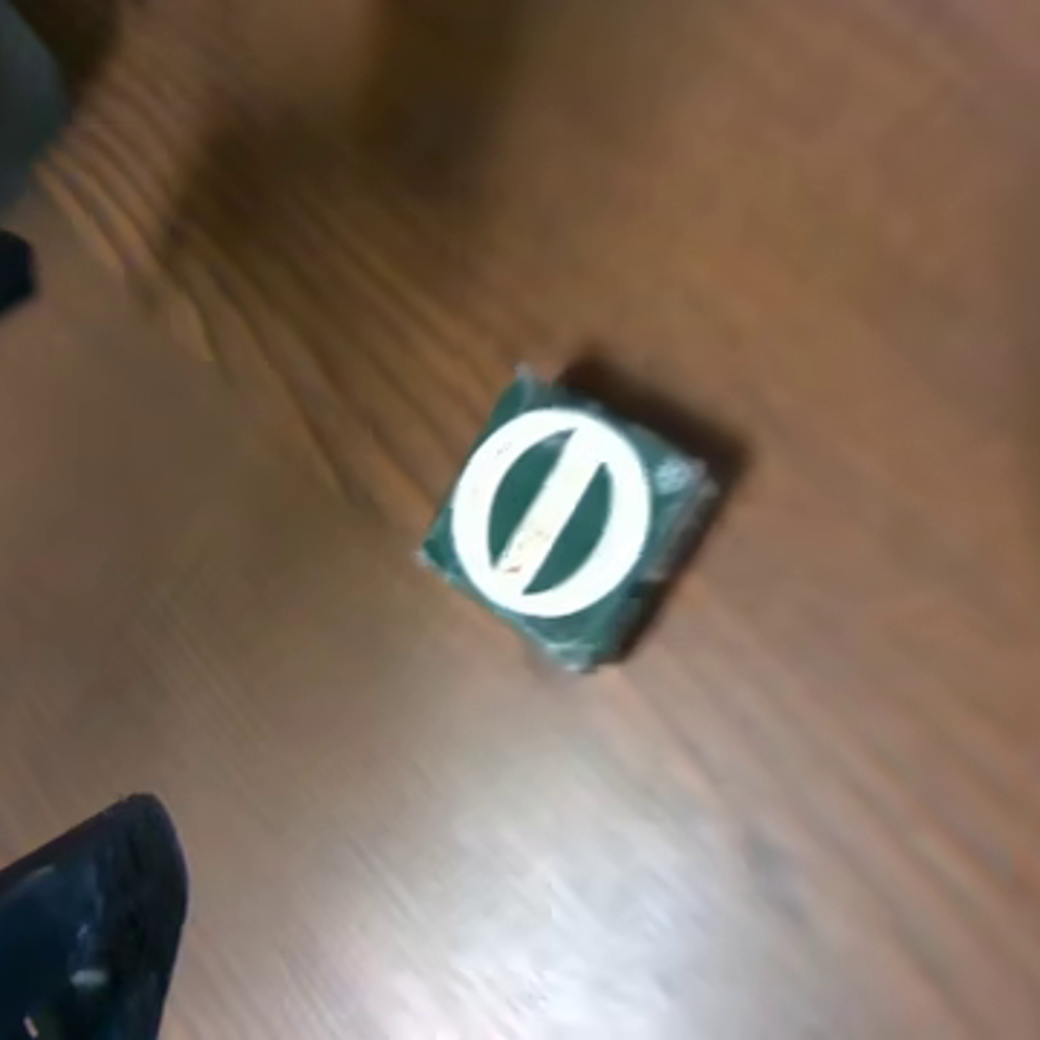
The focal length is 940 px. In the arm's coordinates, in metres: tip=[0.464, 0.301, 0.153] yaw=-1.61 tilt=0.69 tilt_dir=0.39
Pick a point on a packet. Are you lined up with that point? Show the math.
Packet: pixel (567, 521)
Where the gripper would land if it went straight down: (835, 763)
Offset right in the picture: about -0.066 m
Offset up in the picture: about 0.063 m
Picture right, in the arm's axes = (cos(yaw), sin(yaw)) = (cos(-1.61), sin(-1.61)) = (-0.039, -0.999)
Picture up, in the arm's axes = (-sin(yaw), cos(yaw)) = (0.999, -0.039)
Move = offset right * picture right + offset up * picture up = -0.066 * (-0.039, -0.999) + 0.063 * (0.999, -0.039) = (0.066, 0.063) m
Target = tip + move = (0.464, 0.301) + (0.066, 0.063) = (0.530, 0.364) m
Distance to move = sqrt(0.066^2 + 0.063^2) = 0.091 m
Lined up (within 0.02 m)? 0.091 >= 0.02, so no
